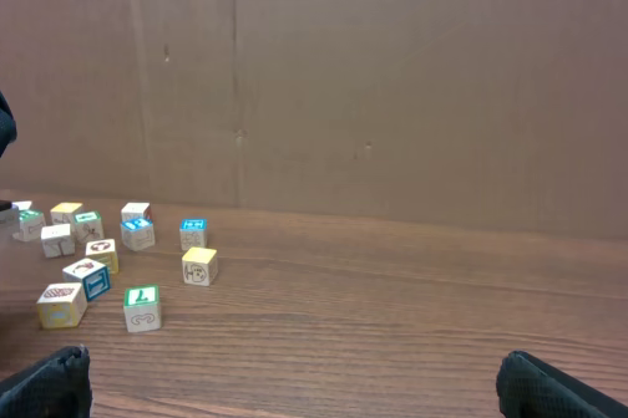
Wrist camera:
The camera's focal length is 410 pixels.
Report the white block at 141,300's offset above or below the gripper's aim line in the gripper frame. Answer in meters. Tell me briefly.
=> Go 0.148 meters down.
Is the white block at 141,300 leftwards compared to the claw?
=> yes
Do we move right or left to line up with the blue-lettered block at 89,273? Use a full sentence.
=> To grasp the blue-lettered block at 89,273, the jaws have to slide left.
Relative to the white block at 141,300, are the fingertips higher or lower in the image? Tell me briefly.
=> In the image, the fingertips appear lower than the white block at 141,300.
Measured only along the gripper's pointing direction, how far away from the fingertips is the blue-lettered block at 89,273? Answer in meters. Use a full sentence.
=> The along-axis distance from the fingertips to the blue-lettered block at 89,273 works out to 0.276 meters.
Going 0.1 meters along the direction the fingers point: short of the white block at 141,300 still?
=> yes
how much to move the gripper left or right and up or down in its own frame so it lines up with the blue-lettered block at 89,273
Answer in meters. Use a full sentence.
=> It's 0.221 meters to the left and 0.145 meters down in the gripper's frame.
